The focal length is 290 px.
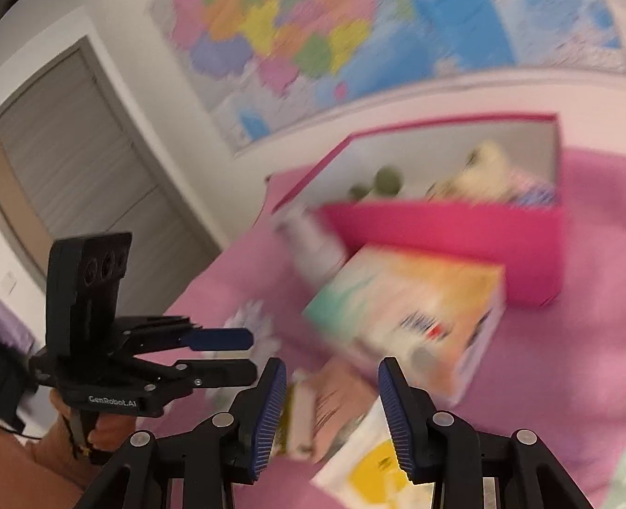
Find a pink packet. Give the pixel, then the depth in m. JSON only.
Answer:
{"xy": [336, 397], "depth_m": 0.188}

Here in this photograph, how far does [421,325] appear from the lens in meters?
0.155

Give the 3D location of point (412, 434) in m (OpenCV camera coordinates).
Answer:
(0.028, 0.050, 0.065)

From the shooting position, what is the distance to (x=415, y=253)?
21.2cm

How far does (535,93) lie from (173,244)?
154.3 centimetres

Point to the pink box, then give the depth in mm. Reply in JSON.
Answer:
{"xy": [448, 239], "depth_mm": 187}

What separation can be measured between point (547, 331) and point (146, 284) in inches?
61.96

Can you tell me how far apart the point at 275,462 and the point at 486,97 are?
1.407 ft

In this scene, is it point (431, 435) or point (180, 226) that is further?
point (180, 226)

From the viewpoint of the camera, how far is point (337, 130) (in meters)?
0.478

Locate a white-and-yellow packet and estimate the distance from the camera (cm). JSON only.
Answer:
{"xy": [378, 477], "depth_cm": 13.1}

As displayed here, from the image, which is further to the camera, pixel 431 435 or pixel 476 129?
pixel 476 129

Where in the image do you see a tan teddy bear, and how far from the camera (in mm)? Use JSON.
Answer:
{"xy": [485, 169], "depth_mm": 168}

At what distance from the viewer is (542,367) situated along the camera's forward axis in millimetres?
134

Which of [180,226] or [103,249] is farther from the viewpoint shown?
[180,226]

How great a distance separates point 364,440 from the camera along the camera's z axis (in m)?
0.155

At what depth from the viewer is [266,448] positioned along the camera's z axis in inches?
2.84

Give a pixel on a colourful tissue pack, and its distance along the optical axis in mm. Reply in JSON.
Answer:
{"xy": [406, 318], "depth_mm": 165}

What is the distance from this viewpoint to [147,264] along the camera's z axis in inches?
52.04

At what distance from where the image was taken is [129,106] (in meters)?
1.133

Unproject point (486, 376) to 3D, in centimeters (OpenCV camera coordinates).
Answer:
(11.7, 7.9, 15.4)

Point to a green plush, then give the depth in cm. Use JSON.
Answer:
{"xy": [387, 181], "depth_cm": 26.2}

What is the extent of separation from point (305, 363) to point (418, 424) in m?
0.192
